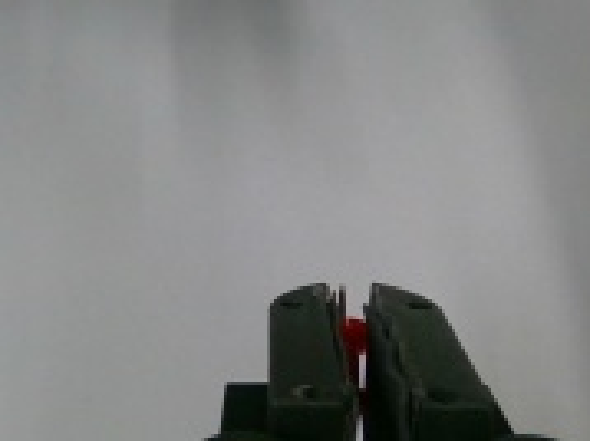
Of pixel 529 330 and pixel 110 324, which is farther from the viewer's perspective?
pixel 110 324

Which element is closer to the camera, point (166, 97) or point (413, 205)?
point (413, 205)

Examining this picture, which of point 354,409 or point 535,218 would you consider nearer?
point 354,409

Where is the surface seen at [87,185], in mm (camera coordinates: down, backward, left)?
(-11, -230, 67)

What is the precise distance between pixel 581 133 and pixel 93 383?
153 millimetres

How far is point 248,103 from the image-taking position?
233 millimetres

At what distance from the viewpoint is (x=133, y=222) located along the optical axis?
0.721 feet

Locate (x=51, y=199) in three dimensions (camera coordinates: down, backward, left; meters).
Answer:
(-0.007, -0.230, 0.079)

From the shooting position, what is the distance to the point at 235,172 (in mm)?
221

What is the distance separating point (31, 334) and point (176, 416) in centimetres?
5.4

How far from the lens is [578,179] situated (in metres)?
0.198

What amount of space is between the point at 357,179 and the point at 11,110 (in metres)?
0.125

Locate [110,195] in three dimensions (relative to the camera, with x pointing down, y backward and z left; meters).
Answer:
(-0.008, -0.227, 0.058)

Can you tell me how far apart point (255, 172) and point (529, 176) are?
7.9 cm

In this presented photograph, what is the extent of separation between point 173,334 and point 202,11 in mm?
119

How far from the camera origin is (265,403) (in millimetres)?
86

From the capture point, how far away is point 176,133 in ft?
0.764

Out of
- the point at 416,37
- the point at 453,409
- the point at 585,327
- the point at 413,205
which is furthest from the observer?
the point at 416,37

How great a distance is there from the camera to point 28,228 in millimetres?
227

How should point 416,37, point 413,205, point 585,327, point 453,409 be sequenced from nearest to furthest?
point 453,409, point 585,327, point 413,205, point 416,37

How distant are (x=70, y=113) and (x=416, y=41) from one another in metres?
0.117

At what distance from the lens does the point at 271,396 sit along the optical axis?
7.8cm

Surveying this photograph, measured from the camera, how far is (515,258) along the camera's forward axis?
0.624ft
